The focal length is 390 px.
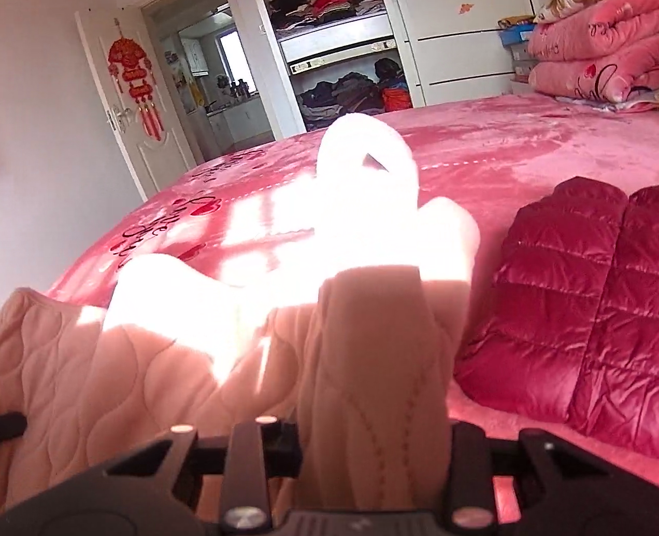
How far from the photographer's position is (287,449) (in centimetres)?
8.4

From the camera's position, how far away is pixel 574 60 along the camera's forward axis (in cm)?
87.6

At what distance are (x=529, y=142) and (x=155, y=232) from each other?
762mm

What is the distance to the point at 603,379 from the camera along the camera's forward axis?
15.8 cm

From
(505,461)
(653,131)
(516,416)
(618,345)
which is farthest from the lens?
(653,131)

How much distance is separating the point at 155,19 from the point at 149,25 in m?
0.262

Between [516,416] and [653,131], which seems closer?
[516,416]

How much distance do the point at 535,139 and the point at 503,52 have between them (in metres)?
1.844

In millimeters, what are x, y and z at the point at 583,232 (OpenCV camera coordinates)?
(188, -32, 243)

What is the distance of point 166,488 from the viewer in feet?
0.195

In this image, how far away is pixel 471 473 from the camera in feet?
0.205

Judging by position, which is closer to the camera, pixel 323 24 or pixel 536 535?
pixel 536 535

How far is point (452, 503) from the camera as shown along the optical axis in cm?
5.4

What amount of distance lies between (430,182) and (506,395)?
39.8cm

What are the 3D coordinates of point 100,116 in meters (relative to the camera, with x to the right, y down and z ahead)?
(-1.453, -0.991, 1.993)

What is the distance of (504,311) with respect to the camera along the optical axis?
21.9cm

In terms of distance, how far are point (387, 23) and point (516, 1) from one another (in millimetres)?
829

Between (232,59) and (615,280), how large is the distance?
168.58 inches

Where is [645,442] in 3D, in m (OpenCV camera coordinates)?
(0.160, 0.084, 0.131)

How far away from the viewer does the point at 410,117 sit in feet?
3.699

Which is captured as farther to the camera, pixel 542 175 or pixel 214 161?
pixel 214 161

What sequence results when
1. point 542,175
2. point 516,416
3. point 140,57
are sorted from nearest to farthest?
point 516,416, point 542,175, point 140,57

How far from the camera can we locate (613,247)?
22.2cm
